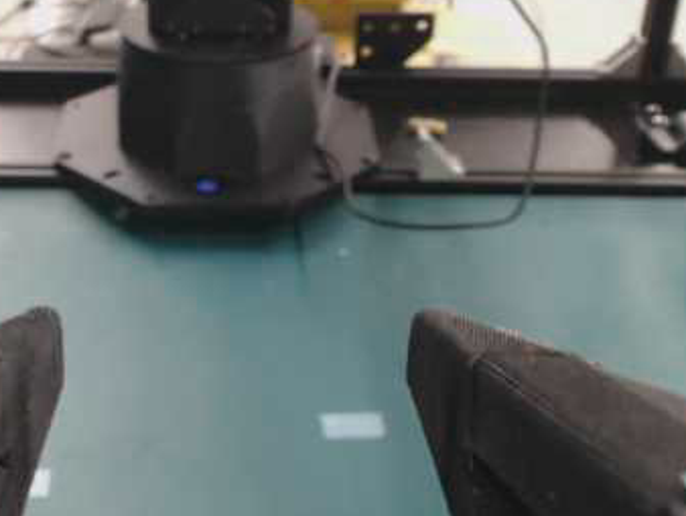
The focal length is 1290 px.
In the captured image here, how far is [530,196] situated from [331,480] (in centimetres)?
31.1

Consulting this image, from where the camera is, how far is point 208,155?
0.78 m

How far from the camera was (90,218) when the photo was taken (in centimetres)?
76.5

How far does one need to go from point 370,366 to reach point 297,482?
0.10 meters

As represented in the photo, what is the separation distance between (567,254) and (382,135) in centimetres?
18.6

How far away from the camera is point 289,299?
705 mm

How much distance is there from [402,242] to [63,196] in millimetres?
210

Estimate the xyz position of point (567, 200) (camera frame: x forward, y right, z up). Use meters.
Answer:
(0.826, 0.139, 0.036)

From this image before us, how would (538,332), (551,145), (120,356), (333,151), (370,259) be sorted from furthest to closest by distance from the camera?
1. (551,145)
2. (333,151)
3. (370,259)
4. (538,332)
5. (120,356)

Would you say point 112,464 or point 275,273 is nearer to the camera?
point 112,464

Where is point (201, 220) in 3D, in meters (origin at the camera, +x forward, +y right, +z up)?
(0.764, -0.083, 0.022)

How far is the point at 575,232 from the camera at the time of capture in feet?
2.60

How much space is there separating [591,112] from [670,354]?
0.31m

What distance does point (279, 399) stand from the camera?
24.72 inches

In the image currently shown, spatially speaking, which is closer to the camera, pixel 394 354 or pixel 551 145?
pixel 394 354

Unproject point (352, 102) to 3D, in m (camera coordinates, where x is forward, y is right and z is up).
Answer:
(0.905, 0.006, 0.108)

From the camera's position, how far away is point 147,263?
72.7 centimetres

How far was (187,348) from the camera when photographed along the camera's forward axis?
659 mm

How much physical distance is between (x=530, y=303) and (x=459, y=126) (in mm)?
231

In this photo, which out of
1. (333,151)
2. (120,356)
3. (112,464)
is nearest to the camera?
(112,464)

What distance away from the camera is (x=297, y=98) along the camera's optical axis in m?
0.80

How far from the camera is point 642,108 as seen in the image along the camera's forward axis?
96.2cm

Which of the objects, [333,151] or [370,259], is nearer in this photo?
[370,259]
